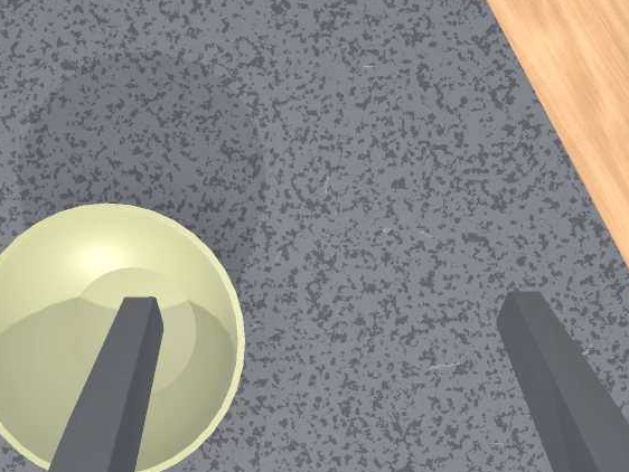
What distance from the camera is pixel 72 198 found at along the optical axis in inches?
9.57

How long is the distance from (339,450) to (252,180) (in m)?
0.140

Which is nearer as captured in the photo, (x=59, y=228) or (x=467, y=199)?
(x=59, y=228)

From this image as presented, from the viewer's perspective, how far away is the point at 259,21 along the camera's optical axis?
0.249m

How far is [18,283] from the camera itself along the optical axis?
0.218 meters

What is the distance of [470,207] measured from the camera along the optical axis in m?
0.245

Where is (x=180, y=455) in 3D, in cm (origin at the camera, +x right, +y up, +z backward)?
(-5.6, -9.3, -20.3)

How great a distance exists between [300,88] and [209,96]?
0.150ft

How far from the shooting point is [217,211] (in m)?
0.244

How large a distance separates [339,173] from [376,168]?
1.9 centimetres

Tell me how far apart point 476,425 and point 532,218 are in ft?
0.344

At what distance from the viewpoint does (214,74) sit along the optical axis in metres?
0.247

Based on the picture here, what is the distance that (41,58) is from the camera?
24.6cm

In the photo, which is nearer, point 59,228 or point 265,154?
point 59,228

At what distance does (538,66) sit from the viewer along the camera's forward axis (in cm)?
25.0

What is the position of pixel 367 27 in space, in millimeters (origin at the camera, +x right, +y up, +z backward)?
(27, 105, -249)

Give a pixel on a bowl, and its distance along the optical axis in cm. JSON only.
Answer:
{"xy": [71, 317], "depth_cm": 23.6}
